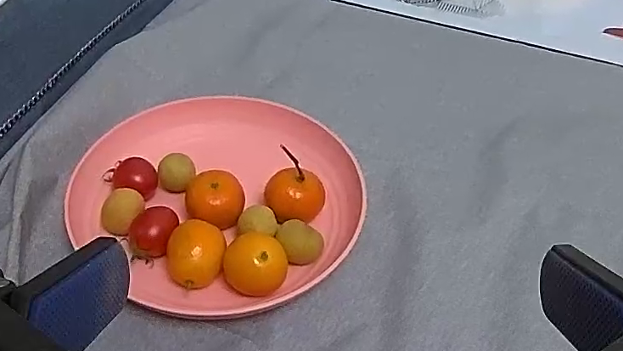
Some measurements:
Prompt: Width of the orange seen at (254,262) please. (in centimetres)
Response: 3.7

Prompt: Compute the depth of the orange seen at (254,262) in camera coordinates. (in centimetres)
Response: 35.2

Prompt: Estimate the true distance between the pink plate seen at (239,135) and the orange seen at (254,262). (in centimetres)
Response: 13.9

Prompt: Let me know the depth of the pink plate. (in centimetres)
Response: 47.2

